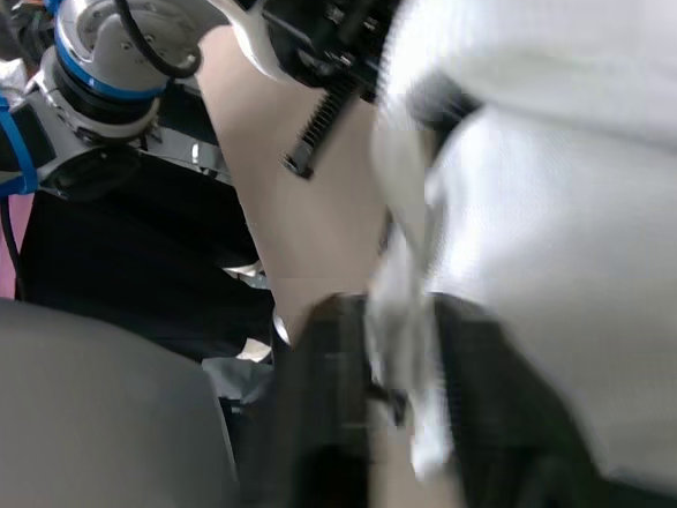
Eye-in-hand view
Operator: How far away does the spot at pixel (377, 31) sit from the point where this was shot?
Robot: 154 millimetres
Operator: How far away does the spot at pixel (630, 19) sit from the point where this was shot?
Robot: 106 millimetres
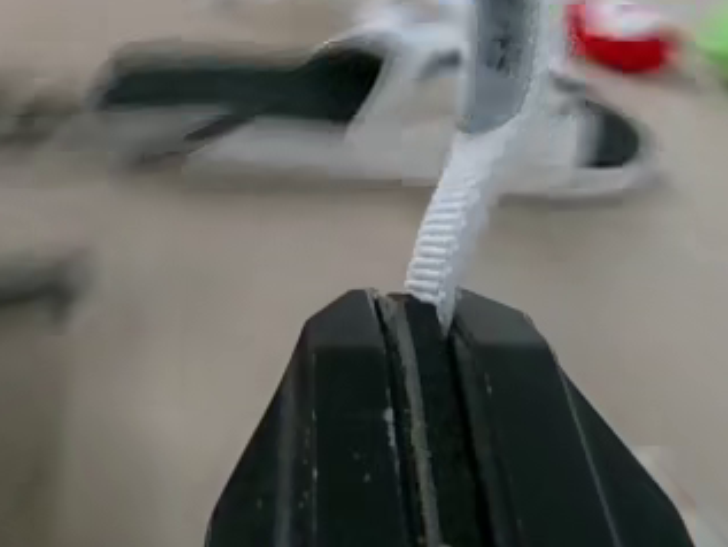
Operator: How far away does the strap @ (460, 205) sit from the point where this was shot?
Robot: 88 millimetres
Operator: How far away does the spot at pixel (223, 511) sit from the point where this was shot?
Robot: 68 millimetres
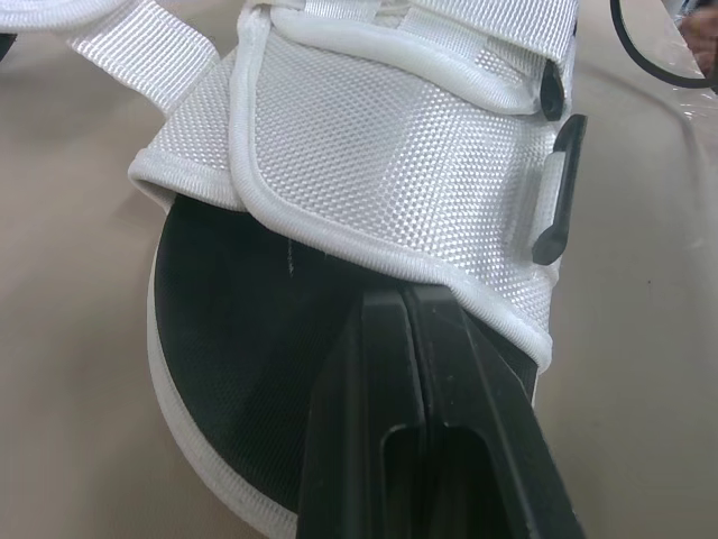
Operator: How far away does the black sole @ (226, 338) sit from the point where this was shot?
Robot: 93 millimetres
Operator: How far away does the spot at pixel (413, 81) sit from the point where this was shot?
Robot: 103 millimetres
